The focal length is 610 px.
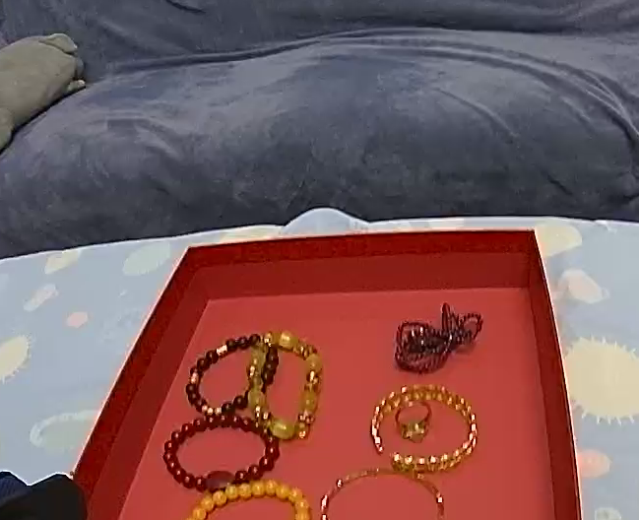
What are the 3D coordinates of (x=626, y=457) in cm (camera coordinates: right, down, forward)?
(16.2, 9.6, 28.0)

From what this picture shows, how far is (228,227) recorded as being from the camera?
0.97m

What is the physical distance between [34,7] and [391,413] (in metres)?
1.57

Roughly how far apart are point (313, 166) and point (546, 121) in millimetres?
345

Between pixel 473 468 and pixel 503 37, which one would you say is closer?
pixel 473 468

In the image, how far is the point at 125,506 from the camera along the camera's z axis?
0.31 m

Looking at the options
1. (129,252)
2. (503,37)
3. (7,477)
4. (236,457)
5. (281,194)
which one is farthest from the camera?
(503,37)

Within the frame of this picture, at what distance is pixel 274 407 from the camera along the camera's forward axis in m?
0.35

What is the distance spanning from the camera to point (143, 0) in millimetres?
1359

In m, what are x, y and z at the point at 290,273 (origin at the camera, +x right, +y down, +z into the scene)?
(-0.020, 0.009, 0.431)

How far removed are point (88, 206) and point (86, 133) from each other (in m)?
0.15

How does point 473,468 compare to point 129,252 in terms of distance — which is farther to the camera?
point 129,252

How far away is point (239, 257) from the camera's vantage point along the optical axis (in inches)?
16.94

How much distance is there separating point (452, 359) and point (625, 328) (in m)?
0.12

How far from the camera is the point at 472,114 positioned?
0.85m

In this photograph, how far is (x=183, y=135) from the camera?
962mm

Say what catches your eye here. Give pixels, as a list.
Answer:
- tray (553, 398)

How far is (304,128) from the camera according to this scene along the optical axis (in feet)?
2.98
